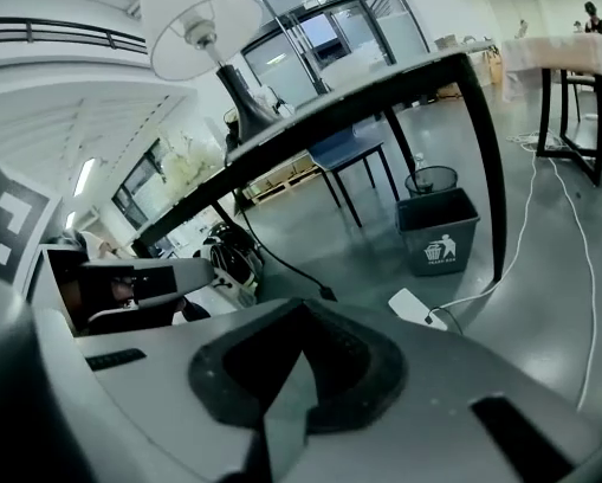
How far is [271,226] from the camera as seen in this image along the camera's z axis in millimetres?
1756

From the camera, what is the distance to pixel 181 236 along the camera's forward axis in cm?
405.7

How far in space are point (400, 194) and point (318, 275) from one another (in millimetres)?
762

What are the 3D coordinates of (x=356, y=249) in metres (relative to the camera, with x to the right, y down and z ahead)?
(0.308, 0.047, 0.980)

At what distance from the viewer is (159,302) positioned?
0.10 metres

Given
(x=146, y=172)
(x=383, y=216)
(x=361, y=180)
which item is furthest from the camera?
(x=361, y=180)

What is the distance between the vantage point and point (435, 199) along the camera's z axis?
0.56 m

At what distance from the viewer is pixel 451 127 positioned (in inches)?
53.65

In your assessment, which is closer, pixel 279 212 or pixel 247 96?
pixel 247 96

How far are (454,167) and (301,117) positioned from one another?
1.38 m

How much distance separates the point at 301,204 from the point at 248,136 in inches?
61.41

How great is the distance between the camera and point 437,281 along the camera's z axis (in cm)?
62.4

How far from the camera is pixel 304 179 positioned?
2247mm

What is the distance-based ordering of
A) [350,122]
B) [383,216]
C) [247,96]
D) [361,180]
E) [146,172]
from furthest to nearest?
1. [361,180]
2. [383,216]
3. [146,172]
4. [350,122]
5. [247,96]

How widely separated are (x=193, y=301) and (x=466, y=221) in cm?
111.9

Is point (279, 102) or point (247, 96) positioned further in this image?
point (279, 102)

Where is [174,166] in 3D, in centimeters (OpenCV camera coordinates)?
(-26.9, -14.9, 30.8)

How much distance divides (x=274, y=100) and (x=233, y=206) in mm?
1915

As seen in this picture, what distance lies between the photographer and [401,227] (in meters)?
0.56

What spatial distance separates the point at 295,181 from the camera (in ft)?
7.47

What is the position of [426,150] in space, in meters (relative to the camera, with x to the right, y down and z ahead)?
(1.164, -0.790, 1.308)

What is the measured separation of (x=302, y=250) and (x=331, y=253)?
0.25 metres

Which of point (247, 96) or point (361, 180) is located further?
point (361, 180)
